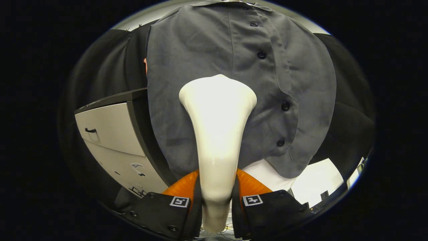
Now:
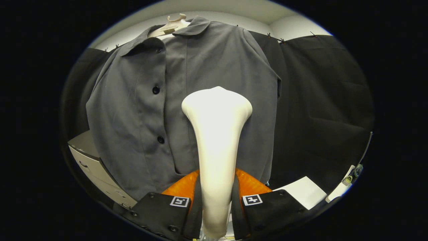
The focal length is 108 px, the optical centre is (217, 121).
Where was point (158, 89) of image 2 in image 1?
[257, 26]
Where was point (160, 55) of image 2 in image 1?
[249, 11]
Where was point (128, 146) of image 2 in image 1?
[210, 64]
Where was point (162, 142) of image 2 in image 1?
[265, 59]
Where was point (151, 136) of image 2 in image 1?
[252, 53]
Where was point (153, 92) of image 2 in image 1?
[253, 26]
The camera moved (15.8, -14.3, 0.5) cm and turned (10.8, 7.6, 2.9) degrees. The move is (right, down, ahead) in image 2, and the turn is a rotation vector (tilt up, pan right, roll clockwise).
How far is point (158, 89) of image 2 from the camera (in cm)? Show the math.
In image 1: (257, 26)
Lens distortion: too large to triangulate
Estimated depth ≈ 16.1 cm
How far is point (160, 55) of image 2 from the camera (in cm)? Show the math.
In image 1: (249, 11)
Lens distortion: too large to triangulate
Estimated depth ≈ 14.5 cm
